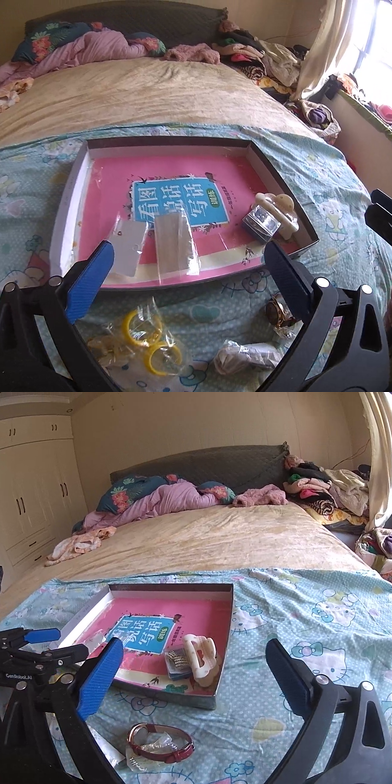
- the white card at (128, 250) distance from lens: 6.9 inches
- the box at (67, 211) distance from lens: 7.0 inches
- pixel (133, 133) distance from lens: 13.2 inches
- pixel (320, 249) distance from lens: 9.2 inches
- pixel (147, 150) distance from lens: 11.6 inches
